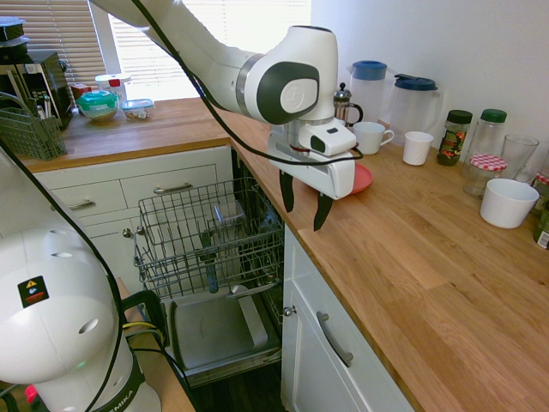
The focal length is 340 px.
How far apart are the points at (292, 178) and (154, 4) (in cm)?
42.1
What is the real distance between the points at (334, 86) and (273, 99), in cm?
13.4
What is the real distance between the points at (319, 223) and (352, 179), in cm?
12.1
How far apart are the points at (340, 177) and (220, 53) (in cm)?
26.6
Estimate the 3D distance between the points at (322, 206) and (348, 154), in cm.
11.4
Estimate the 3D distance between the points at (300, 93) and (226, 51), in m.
0.141
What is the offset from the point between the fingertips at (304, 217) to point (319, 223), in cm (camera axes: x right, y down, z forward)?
2.6, 1.0, -4.4
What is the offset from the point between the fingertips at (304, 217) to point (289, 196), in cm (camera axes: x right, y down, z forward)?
-3.0, -4.5, 0.5
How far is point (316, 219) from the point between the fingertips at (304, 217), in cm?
5.5
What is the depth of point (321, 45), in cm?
49.0
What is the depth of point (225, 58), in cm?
50.9
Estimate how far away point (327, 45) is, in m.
0.496
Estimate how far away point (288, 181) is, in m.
0.681
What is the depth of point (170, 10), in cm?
33.3
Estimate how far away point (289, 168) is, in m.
0.650
